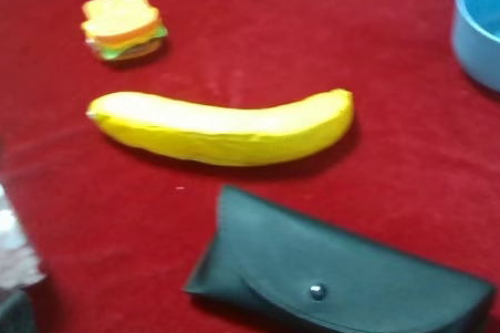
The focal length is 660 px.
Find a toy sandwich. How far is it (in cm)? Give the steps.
Location: (123, 28)
Endpoints: (85, 35), (160, 17)
Size in the image = √((160 − 85)² + (35 − 17)²) = 77 px
Real size ≈ 6.0 cm
Distance = focal length × real size ÷ size in the image = 660 × 6.0 ÷ 77 = 51.4 cm
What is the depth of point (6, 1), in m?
0.605
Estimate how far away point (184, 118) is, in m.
0.458
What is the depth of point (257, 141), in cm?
44.8
